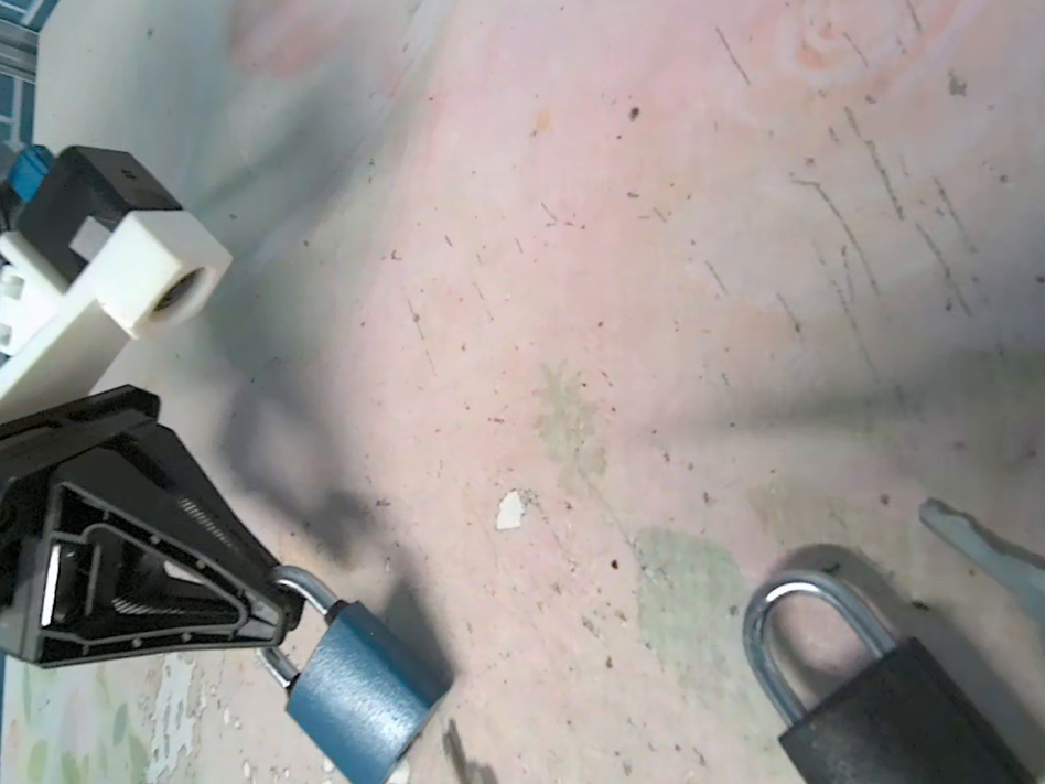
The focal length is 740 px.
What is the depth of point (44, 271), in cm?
20.3
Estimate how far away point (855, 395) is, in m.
0.151
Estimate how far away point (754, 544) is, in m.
0.164
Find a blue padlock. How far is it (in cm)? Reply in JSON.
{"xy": [367, 695], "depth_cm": 22.0}
